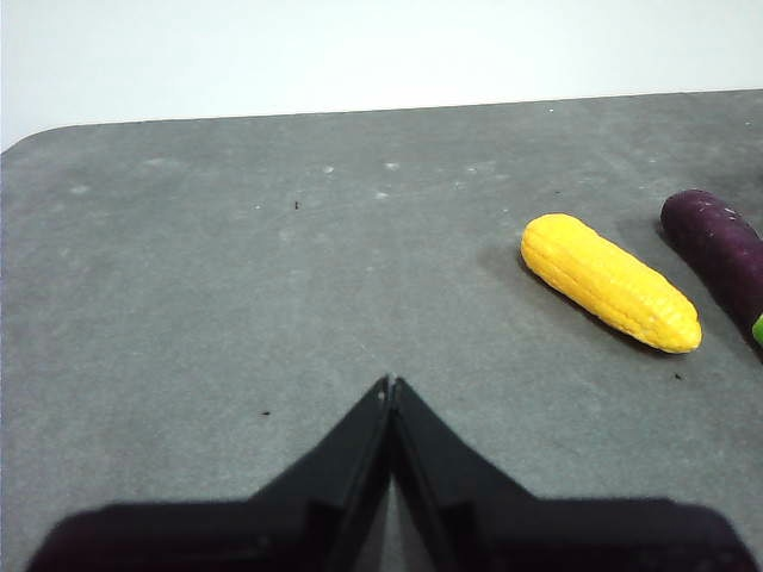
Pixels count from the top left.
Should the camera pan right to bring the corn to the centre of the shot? yes
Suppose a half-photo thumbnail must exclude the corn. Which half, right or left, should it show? left
